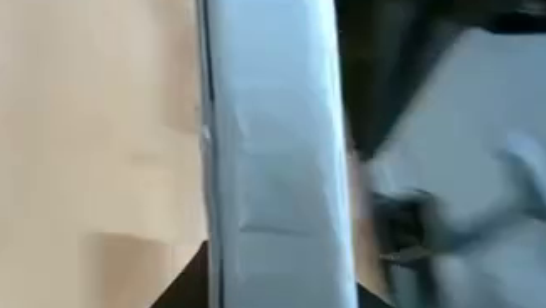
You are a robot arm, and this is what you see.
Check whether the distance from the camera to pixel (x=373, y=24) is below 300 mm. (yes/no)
yes
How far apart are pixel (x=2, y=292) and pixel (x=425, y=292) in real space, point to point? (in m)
I get 0.294 m.
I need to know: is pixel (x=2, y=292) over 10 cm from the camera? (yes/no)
yes
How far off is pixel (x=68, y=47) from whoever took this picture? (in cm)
I'd say 30.5 cm.
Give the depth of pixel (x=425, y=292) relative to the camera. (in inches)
I'd say 15.9 in.
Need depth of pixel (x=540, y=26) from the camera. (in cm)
24.0 cm from the camera.
